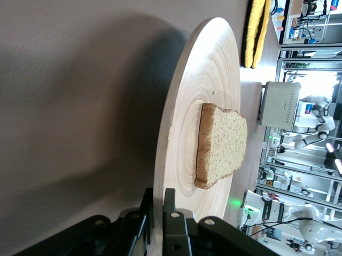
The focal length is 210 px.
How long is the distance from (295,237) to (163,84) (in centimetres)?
123.1

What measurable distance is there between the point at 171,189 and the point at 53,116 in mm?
98

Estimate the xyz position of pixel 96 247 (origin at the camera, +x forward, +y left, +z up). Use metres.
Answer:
(0.108, 0.040, -0.062)

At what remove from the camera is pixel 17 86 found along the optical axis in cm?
11.4

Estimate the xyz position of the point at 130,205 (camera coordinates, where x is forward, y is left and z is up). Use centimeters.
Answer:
(22.7, 4.6, -8.3)

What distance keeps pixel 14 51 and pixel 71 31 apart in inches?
1.53

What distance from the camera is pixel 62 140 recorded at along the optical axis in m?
0.14

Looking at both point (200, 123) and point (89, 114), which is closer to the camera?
point (89, 114)

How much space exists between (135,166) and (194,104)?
0.10 metres

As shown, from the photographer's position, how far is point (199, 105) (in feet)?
0.88

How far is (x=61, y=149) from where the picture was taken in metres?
0.14

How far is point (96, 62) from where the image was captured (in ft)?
0.52

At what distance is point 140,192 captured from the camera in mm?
240

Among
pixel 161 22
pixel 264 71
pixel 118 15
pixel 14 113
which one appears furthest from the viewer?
pixel 264 71

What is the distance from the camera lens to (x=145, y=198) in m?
0.14

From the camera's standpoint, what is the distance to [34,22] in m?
0.12

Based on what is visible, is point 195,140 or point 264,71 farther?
point 264,71
